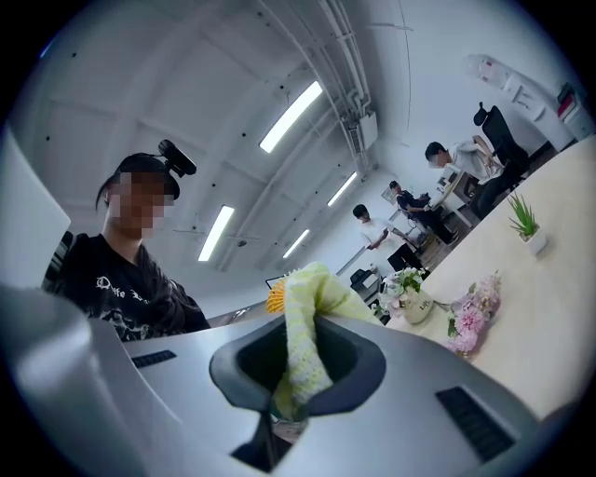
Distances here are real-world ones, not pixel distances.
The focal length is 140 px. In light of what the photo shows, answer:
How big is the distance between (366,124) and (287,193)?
2.55 m

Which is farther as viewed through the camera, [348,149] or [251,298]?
[251,298]

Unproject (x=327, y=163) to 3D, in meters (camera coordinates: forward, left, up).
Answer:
(3.596, -0.741, 2.229)

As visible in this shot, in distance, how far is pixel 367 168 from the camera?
4.40m

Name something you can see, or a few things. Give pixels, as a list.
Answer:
- cloth [306, 326]
- yellow fan [276, 297]

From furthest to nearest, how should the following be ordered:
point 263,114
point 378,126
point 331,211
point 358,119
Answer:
point 331,211
point 378,126
point 358,119
point 263,114

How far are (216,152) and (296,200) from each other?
2.43 metres

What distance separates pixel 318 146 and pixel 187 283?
4.77m

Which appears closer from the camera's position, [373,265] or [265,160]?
[265,160]

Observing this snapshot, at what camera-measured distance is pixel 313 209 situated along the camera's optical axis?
4.76m

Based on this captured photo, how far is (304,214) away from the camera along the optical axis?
466.6cm

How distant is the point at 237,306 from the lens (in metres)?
3.64

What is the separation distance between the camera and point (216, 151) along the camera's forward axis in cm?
200.2

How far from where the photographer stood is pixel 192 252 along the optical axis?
302.8cm

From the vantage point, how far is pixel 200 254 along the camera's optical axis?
2372mm

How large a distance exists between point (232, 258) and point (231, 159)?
278.6 centimetres

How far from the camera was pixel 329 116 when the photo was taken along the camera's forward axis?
8.026 ft

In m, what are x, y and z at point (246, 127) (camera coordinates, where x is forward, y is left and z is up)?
(1.987, 0.965, 2.056)
